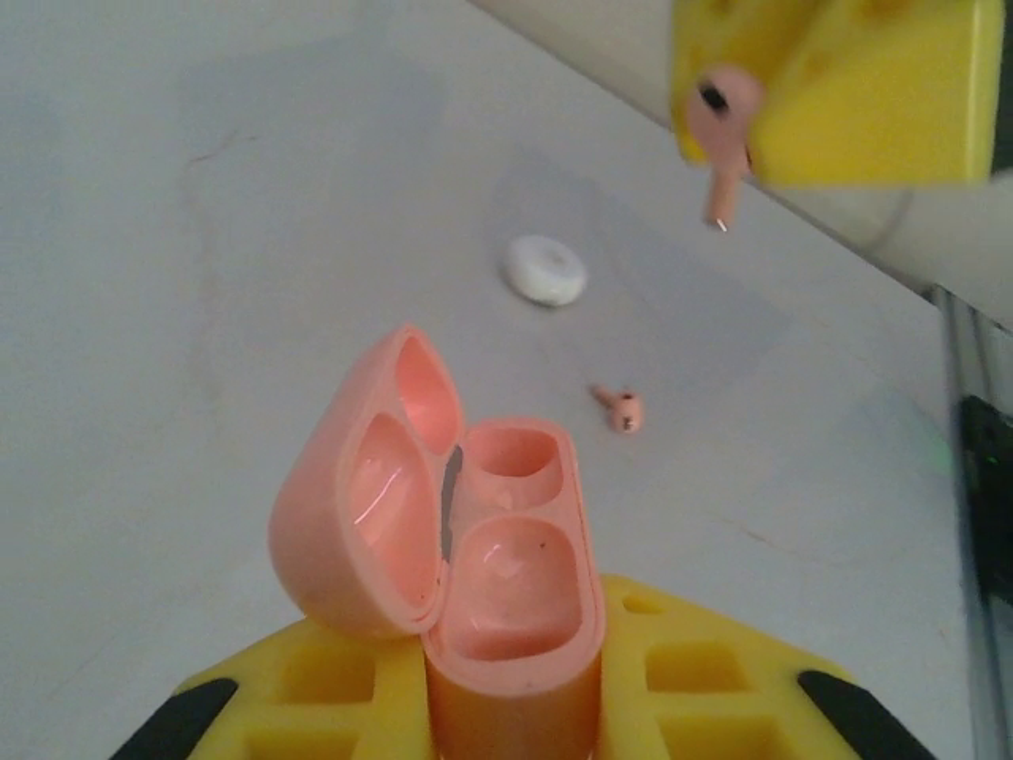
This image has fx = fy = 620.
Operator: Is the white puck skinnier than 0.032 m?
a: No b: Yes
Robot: a
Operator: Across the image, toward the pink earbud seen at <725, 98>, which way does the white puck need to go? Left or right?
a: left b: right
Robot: b
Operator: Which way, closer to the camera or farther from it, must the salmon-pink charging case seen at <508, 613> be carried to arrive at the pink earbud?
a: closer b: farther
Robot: b
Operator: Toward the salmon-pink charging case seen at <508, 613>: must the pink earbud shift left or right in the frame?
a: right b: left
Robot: b
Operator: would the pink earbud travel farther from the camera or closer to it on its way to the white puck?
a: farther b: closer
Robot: a
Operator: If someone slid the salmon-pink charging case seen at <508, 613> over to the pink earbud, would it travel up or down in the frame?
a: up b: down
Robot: a
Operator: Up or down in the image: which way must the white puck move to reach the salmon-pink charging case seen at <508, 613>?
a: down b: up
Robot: a
